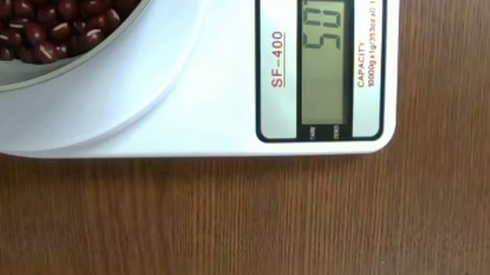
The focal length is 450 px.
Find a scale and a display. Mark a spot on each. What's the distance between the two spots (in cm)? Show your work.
Scale: at (247, 71), depth ≈ 18.4 cm
Display: at (324, 22), depth ≈ 18.7 cm
Difference across the image ≈ 3.8 cm
Depth difference = 18.7 - 18.4 = 0.3 cm
Total distance = sqrt(difference across the image^2 + depth difference^2) = sqrt(3.8^2 + 0.3^2) = 3.8 cm
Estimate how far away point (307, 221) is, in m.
0.217
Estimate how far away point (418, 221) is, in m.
0.220
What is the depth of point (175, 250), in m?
0.215
